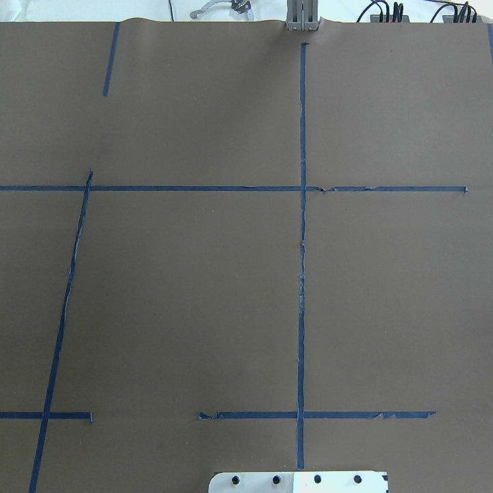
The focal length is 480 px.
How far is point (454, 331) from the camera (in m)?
0.806
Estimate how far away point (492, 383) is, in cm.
77.5
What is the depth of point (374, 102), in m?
0.970
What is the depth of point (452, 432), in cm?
75.1
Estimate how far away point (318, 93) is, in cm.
97.8
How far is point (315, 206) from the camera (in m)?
0.886
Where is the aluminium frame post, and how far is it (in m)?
(302, 14), 0.991 m
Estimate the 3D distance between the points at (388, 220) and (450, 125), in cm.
24.4
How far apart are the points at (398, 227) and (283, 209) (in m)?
0.213
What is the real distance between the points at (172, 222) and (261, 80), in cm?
35.1
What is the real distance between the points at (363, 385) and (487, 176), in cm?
45.8
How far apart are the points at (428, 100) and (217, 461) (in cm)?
77.1
